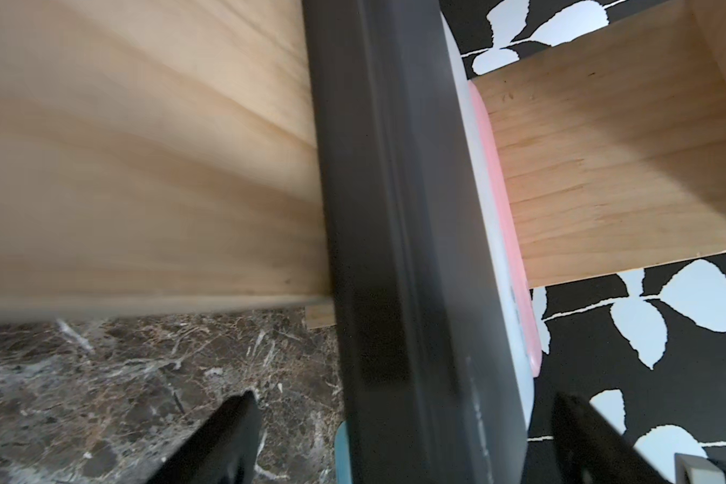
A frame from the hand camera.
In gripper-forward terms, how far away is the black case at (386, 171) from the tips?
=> That'd be 0.7 cm.
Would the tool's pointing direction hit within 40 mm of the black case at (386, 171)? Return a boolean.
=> false
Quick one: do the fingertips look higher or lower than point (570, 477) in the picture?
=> In the picture, the fingertips appear higher than point (570, 477).
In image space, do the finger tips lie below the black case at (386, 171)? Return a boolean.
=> True.
